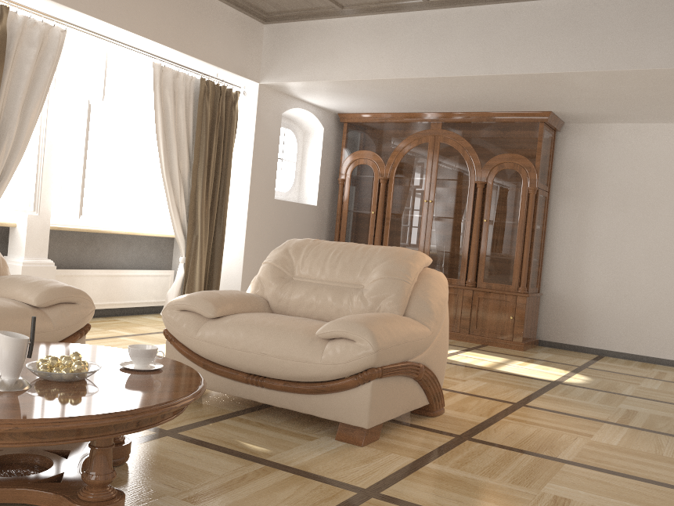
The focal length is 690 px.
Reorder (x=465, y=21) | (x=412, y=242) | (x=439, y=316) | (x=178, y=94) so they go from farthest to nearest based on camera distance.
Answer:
(x=412, y=242) > (x=178, y=94) > (x=465, y=21) > (x=439, y=316)

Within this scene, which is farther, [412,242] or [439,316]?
[412,242]

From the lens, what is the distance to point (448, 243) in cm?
711

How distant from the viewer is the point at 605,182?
22.6 feet

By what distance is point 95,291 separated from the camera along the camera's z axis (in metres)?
6.14

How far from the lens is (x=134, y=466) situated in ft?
8.50

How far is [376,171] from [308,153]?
80 centimetres

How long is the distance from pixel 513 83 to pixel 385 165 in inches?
82.8

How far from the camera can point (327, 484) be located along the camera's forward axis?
2584 millimetres

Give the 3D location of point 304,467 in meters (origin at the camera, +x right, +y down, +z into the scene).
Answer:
(-0.13, 0.85, 2.75)

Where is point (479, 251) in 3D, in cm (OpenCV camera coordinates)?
(144, -1, 700)

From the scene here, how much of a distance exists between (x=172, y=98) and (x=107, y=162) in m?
1.02

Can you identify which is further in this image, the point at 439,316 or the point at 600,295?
the point at 600,295

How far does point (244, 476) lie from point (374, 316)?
1037mm

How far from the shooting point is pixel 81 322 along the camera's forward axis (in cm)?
355

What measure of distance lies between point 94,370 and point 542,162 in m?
5.48

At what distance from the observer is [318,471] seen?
8.91 feet

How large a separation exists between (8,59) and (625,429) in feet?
14.6

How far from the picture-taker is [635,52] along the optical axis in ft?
16.1

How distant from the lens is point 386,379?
10.5 feet

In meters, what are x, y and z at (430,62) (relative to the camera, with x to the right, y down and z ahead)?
(0.77, -1.57, 5.70)

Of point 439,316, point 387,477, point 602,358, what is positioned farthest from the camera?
point 602,358
